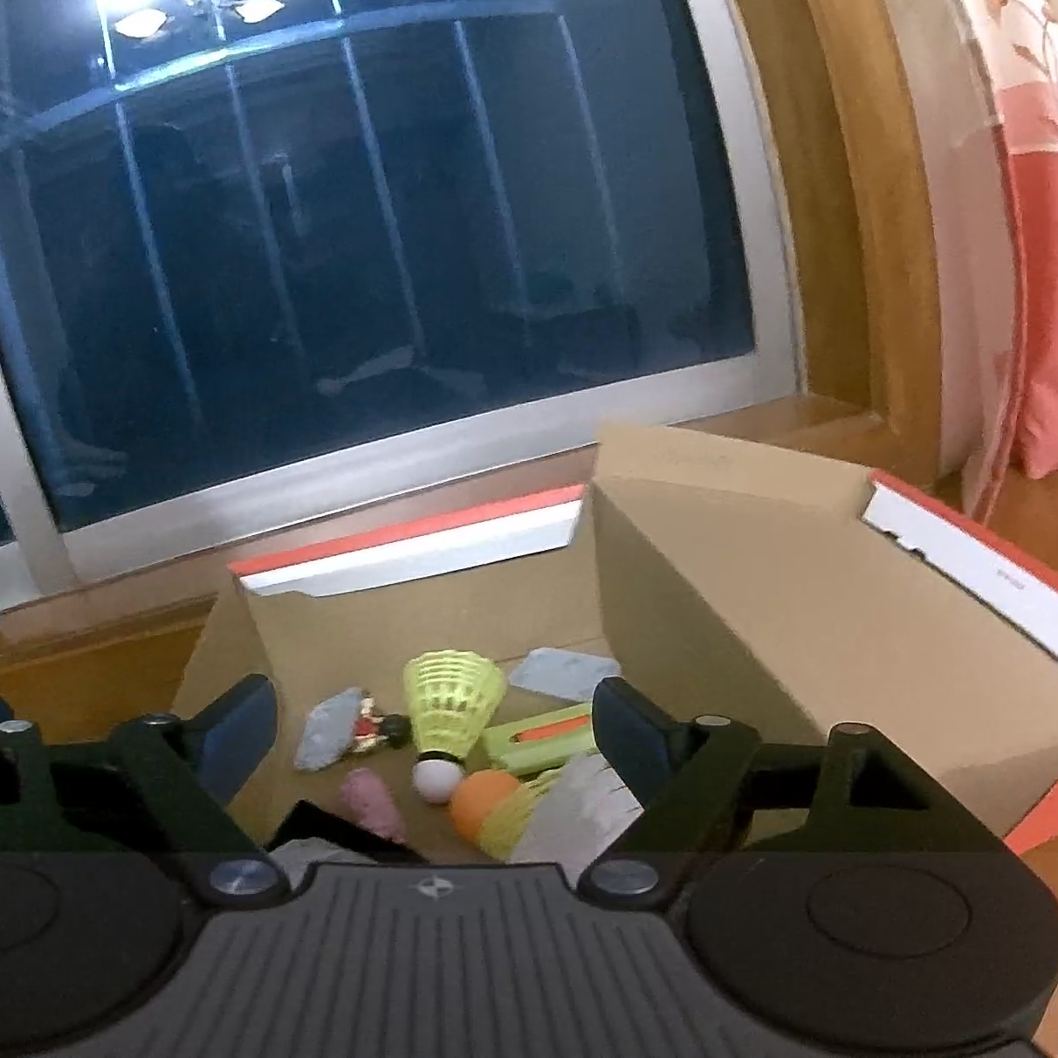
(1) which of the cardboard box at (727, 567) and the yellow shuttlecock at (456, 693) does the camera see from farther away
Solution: yellow shuttlecock
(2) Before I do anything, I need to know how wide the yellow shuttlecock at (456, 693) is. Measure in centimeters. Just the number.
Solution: 5.3
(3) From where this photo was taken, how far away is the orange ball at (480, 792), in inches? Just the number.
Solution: 11.9
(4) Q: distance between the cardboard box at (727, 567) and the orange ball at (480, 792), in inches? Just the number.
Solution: 6.4
